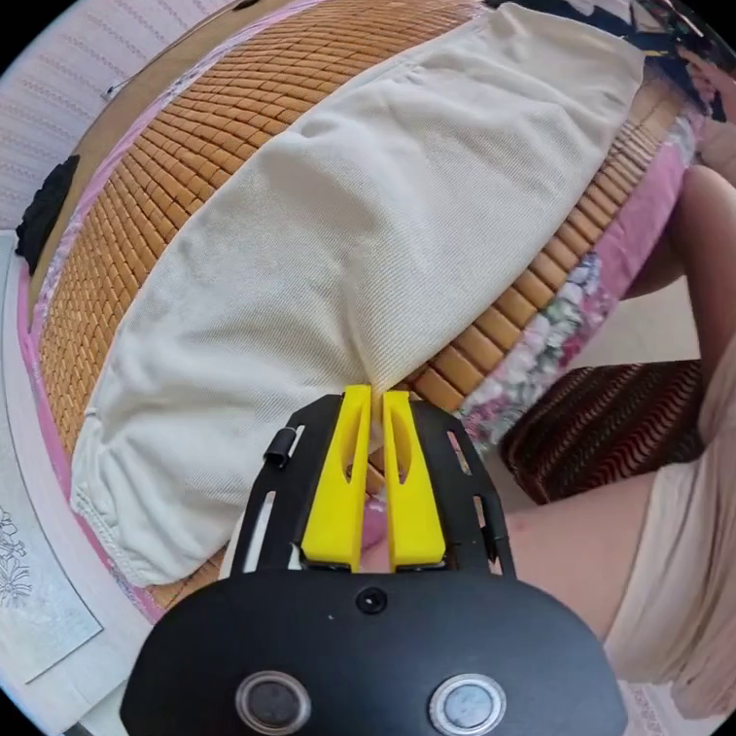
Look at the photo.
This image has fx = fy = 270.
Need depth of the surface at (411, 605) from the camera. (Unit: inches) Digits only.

1.6

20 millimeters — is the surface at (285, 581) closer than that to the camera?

no

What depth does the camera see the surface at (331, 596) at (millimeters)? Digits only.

43

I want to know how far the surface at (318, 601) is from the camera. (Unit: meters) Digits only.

0.042

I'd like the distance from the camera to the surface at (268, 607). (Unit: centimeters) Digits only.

4.0

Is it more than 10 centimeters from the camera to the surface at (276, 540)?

no

